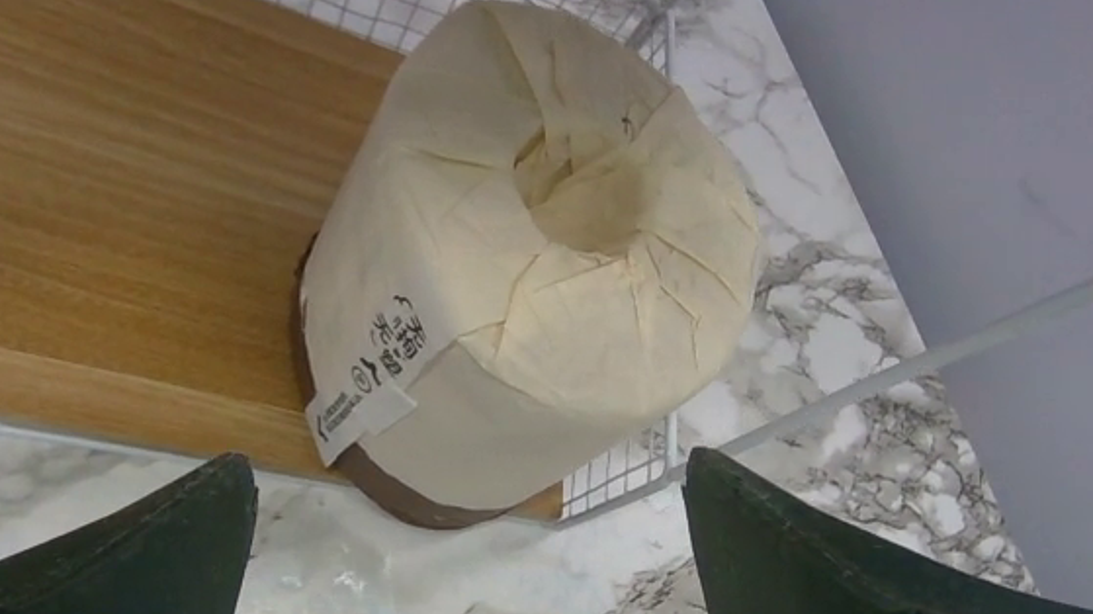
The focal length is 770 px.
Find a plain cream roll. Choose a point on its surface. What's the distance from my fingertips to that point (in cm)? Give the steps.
Where the fingertips would meet: pixel (466, 471), depth ≈ 14.9 cm
Plain cream roll: pixel (534, 266), depth ≈ 17.1 cm
Forward = object depth − fingertip depth = 17.1 − 14.9 = 2.2 cm
Right of the fingertips ≈ 1.4 cm
Down from the fingertips ≈ -4.3 cm
Total distance = √(forward² + right² + down²) = √(2.2² + 1.4² + (-4.3)²) = 5.0 cm
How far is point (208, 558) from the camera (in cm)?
12.5
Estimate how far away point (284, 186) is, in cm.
28.4
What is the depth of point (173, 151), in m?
0.27
